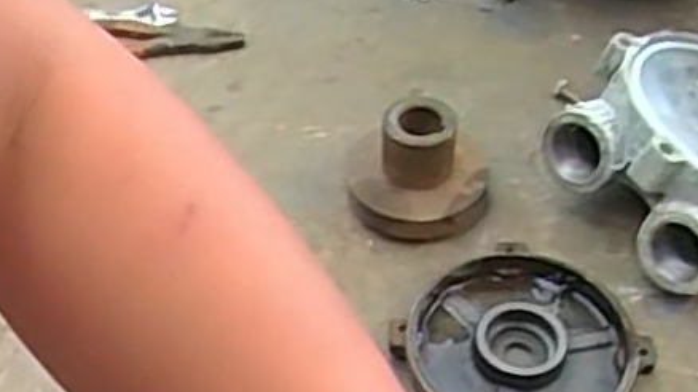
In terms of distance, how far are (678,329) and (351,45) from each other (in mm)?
402

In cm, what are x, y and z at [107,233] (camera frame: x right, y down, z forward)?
(-6.8, 1.1, 27.7)

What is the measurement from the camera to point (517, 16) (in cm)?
101.5

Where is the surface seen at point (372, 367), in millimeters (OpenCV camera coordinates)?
(7, 53, 305)

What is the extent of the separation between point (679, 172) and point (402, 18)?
0.391 metres

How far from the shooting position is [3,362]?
2.301ft

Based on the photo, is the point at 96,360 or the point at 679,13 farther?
the point at 679,13

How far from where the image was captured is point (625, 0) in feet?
3.160

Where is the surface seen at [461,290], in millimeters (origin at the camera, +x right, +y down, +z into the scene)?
(81, 69, 714)

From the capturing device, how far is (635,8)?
38.07 inches

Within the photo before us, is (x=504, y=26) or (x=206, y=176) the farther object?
(x=504, y=26)

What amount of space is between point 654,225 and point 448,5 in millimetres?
406

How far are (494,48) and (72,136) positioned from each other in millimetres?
749

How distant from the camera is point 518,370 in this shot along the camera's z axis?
0.662 m

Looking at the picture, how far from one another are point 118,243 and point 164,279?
0.054ft

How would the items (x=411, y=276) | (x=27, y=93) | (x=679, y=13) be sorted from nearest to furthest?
(x=27, y=93) → (x=411, y=276) → (x=679, y=13)

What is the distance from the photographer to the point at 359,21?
3.174ft

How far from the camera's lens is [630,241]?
2.474 feet

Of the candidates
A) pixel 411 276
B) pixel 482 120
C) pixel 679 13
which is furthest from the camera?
pixel 679 13

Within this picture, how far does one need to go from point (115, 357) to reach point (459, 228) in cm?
49.2

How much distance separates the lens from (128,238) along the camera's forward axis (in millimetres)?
277

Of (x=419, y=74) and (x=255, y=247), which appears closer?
(x=255, y=247)

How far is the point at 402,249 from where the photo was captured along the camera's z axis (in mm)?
756
